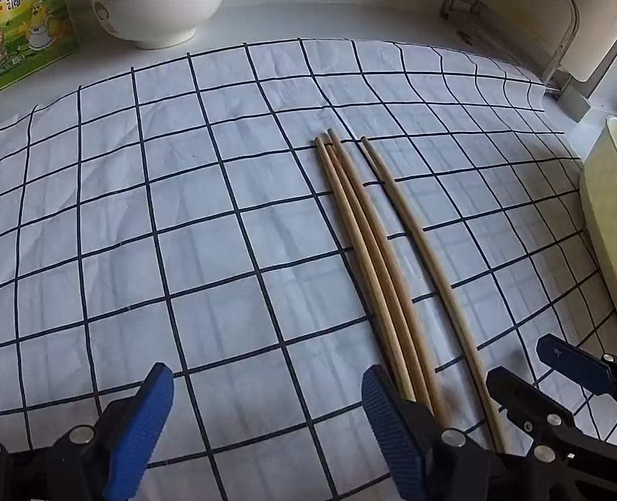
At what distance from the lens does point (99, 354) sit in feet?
0.447

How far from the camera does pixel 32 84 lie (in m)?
0.239

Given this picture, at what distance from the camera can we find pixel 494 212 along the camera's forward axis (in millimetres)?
223

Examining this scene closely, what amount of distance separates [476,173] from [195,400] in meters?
0.246

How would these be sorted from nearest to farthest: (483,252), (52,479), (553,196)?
(52,479), (483,252), (553,196)

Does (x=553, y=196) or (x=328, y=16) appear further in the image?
(x=328, y=16)

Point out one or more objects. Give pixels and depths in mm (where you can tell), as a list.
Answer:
- metal rack (513, 5)
- checked cloth (158, 271): 162 mm
- yellow seasoning pouch (17, 16)

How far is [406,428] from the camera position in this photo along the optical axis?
0.079 metres

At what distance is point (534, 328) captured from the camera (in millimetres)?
183

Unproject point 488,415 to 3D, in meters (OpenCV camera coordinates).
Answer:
(0.102, 0.086, 0.152)

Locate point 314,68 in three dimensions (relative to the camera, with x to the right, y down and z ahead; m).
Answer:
(0.009, -0.153, 0.257)

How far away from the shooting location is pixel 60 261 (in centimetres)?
15.5

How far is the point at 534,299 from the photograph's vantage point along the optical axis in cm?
19.3

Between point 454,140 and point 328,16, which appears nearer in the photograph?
point 454,140

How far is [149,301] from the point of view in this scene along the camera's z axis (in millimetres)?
154

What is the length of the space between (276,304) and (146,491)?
0.111 meters

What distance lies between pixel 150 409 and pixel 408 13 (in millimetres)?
563

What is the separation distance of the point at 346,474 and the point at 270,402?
5.0cm
